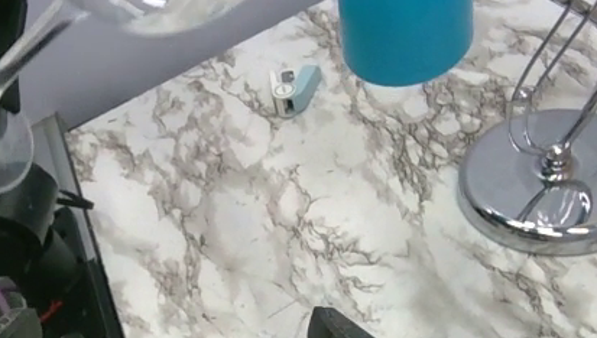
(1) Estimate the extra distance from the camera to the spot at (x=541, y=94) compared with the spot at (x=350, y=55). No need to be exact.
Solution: It's 21 cm farther away.
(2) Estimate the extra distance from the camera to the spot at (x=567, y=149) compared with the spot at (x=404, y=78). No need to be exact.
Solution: It's 11 cm farther away.
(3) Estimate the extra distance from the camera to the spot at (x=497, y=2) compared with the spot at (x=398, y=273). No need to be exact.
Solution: It's 22 cm farther away.
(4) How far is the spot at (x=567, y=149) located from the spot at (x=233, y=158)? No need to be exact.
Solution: I get 31 cm.
